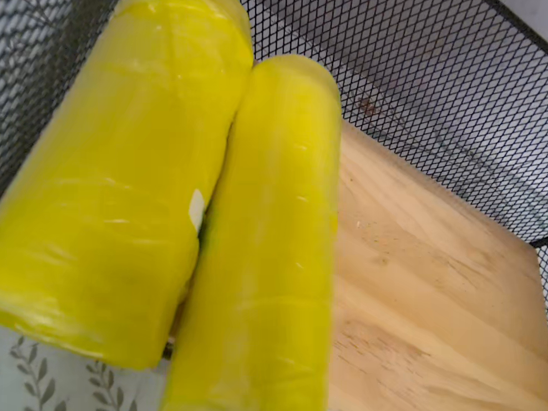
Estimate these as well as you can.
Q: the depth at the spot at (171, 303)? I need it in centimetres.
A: 9.4
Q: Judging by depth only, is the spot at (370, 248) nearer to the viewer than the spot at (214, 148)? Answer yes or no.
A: no
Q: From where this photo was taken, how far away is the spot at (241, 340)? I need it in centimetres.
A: 9.2
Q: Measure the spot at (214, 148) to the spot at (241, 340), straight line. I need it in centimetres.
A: 5.6
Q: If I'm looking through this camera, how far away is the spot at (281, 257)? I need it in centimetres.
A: 10.4
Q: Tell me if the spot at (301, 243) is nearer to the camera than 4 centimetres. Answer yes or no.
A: no
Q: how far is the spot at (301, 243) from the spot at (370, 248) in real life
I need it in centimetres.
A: 8.7
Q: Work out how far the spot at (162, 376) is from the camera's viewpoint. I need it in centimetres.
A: 12.8
